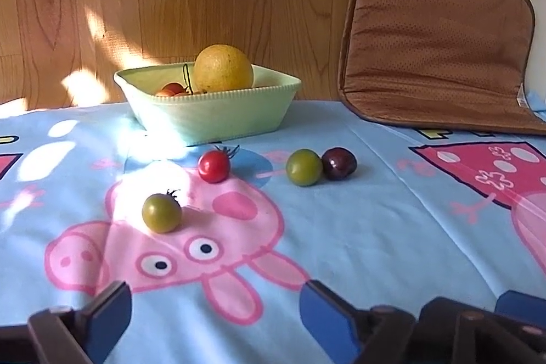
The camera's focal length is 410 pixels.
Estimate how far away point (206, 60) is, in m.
0.42
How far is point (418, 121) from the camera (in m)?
0.45
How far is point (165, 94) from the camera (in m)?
0.48
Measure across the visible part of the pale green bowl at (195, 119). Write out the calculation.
Real size ≈ 17.0 cm
Edges: (132, 109), (296, 92)
Size in the image = sqrt((296 - 132)^2 + (109 - 92)^2) = 165 px
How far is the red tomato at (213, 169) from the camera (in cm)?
33.5
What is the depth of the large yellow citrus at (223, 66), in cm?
43.8
